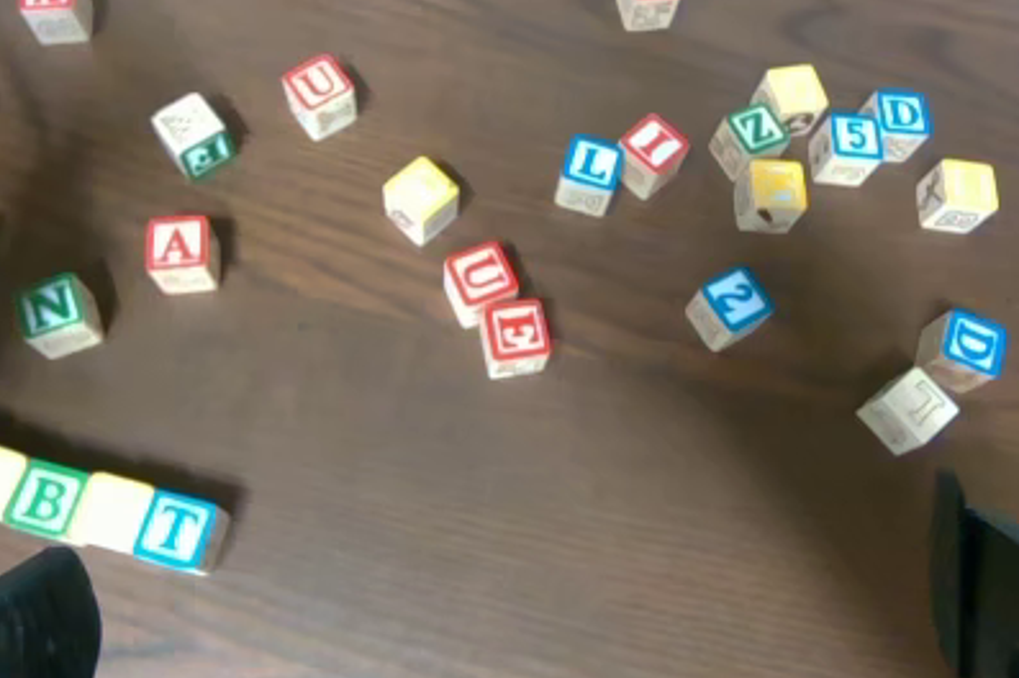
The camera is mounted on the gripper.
Query: What's the plain yellow-faced wooden cube located at (x=106, y=525)'s width?
Result: 2.9 cm
Query: Identify whichever of the pale yellow-faced cube located at (x=956, y=193) and the plain yellow-faced wooden cube located at (x=106, y=525) lies farther from the camera.
Result: The pale yellow-faced cube
